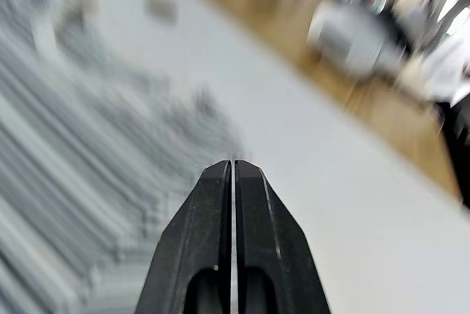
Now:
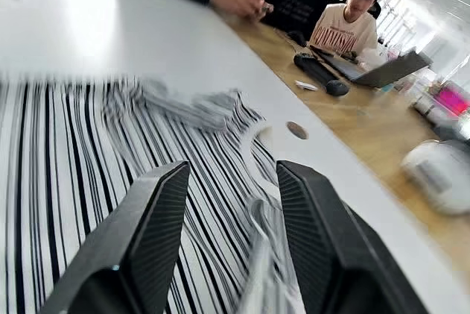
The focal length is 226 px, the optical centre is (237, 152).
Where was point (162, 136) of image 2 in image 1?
out of view
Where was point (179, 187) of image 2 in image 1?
on the gripper
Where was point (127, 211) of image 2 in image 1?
on the gripper
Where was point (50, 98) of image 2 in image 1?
out of view
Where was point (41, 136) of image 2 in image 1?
out of view
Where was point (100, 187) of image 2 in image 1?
out of view
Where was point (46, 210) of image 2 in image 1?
out of view
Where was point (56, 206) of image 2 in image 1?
out of view
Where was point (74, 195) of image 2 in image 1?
out of view
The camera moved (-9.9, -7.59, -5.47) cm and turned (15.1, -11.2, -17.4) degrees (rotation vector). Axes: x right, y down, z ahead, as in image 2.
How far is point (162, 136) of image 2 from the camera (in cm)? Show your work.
In image 1: out of view, so can't triangulate
Estimated depth ≈ 25.9 cm
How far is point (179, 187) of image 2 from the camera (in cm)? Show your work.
In image 1: it moves with the camera, so can't triangulate
Estimated depth ≈ 8.8 cm
